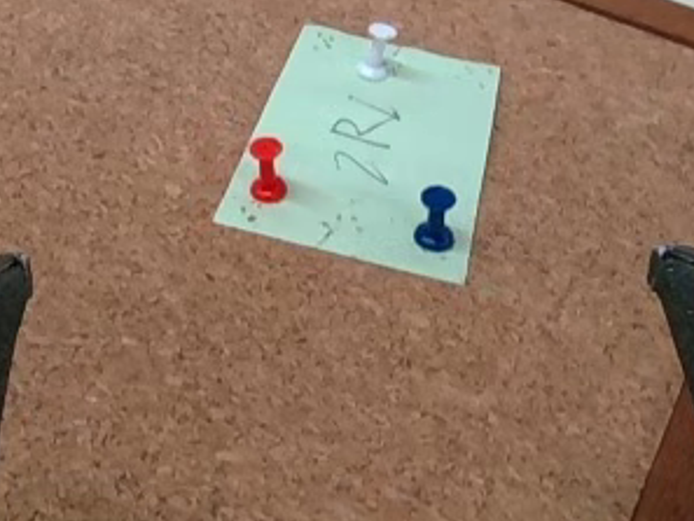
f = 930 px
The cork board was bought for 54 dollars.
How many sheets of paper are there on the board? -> There is one sheet of paper.
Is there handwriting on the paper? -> Yes, there is.
Which one is closer to the lens, the white pin at <377, 59> or the red pushpin at <267, 169>, in this image? -> The red pushpin
Compared with the surface at <99, 85>, is the surface at <24, 428> closer to the camera? (Y/N) -> Y
So how far away from us is the green note at <361, 155> in this picture? -> Around 200 millimeters
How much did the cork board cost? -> The cork board cost 54 dollars.
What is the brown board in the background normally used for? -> It is normally used for pinning up notes and papers.
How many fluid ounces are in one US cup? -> 8 fluid ounces
What's the z-distance of the blue pushpin at <438, 218> from the camera? -> Around 179 millimeters
